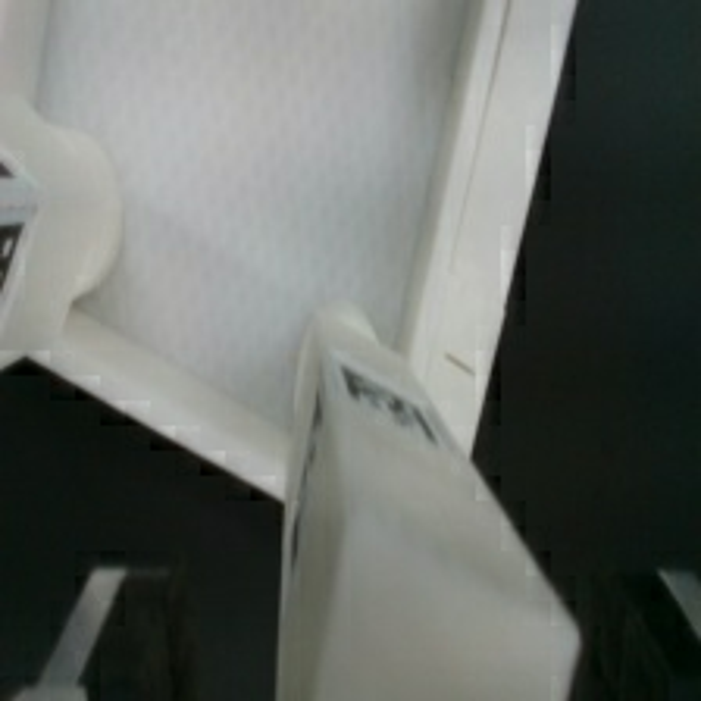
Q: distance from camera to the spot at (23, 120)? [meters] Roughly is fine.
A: 0.14m
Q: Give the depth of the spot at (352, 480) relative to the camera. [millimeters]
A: 64mm
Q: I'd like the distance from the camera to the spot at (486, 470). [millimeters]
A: 204mm
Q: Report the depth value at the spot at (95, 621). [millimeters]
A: 74mm
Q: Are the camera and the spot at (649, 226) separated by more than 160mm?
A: Yep
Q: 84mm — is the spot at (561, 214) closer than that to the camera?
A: Nope
